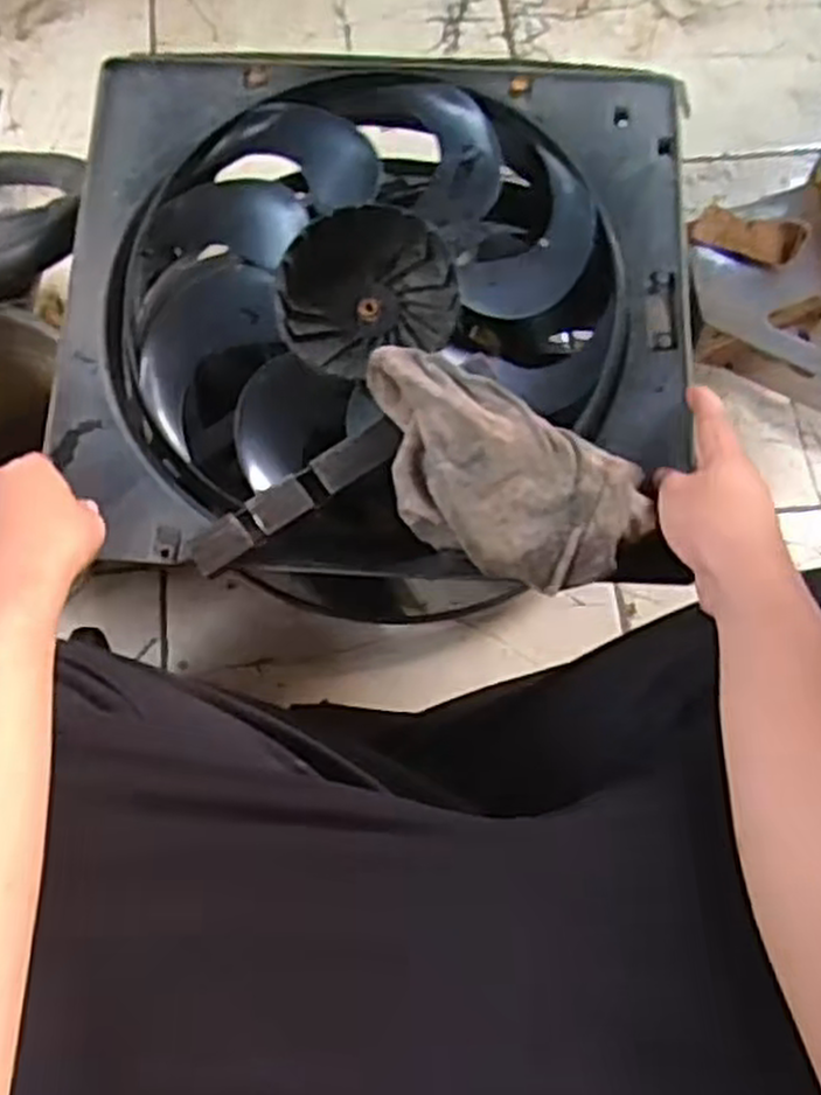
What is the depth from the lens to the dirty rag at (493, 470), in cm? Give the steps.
Edges: (368, 362), (654, 529)
Actual span across the line of sight ≈ 22.2 cm
Span in pixels = √((654 - 368)² + (529 - 362)²) = 331 px
Focal length ≈ 910 px
Depth = focal length × actual span / span in pixels = 910 × 22.2 / 331 = 61.0 cm
